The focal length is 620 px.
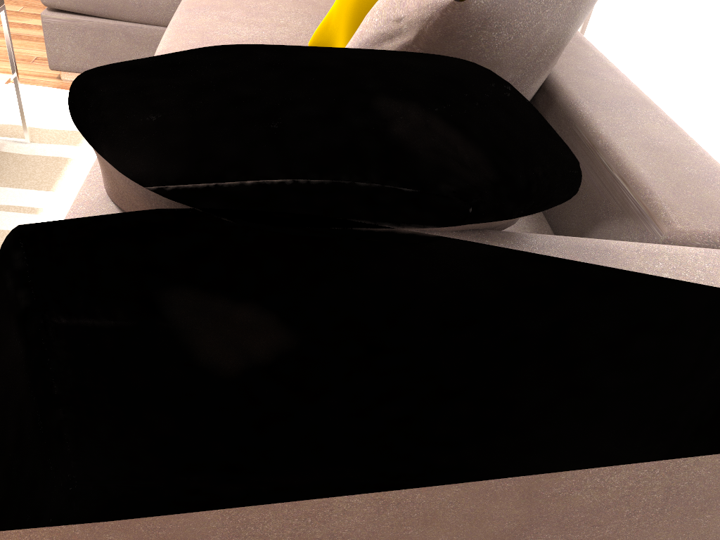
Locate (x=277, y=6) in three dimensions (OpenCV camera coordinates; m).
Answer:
(-0.29, -0.92, 2.18)

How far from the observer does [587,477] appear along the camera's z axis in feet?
2.89

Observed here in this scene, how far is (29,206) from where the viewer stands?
2024mm

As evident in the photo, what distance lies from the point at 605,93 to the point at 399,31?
0.64m

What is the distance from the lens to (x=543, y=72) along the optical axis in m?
1.32

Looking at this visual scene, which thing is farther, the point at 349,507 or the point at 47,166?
the point at 47,166

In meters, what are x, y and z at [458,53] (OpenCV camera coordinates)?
(0.17, -0.36, 1.04)

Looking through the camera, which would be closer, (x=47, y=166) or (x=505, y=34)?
(x=505, y=34)

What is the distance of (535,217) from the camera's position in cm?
135

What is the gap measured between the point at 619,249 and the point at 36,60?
2927 mm

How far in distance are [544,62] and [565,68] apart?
32 centimetres

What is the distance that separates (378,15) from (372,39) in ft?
0.16

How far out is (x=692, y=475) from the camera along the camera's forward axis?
2.94 feet

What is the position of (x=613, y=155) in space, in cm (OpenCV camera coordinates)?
(48, -22, 118)

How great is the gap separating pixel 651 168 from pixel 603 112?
0.79 ft

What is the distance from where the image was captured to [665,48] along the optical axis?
1856 mm

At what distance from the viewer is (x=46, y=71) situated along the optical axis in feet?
9.36

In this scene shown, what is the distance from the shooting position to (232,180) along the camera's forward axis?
1.24 meters

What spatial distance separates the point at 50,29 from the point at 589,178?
2.40 m

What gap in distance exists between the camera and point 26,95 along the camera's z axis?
2.62m

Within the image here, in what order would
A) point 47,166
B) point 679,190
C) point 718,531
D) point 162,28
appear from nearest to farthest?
point 718,531 → point 679,190 → point 47,166 → point 162,28

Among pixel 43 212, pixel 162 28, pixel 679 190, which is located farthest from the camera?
pixel 162 28
